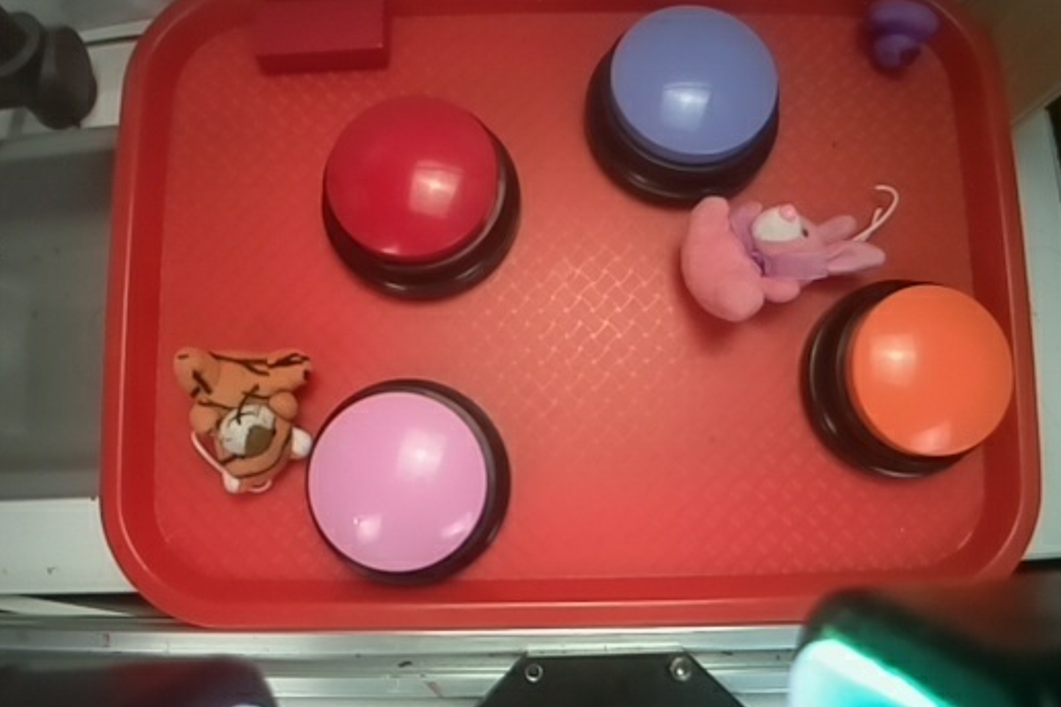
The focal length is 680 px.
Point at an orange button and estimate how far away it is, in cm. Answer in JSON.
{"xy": [932, 354], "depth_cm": 27.2}
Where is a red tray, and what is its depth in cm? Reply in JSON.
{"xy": [679, 496], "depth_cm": 30.2}
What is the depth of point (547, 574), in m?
0.298
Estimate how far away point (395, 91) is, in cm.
31.1
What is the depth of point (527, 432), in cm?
30.2
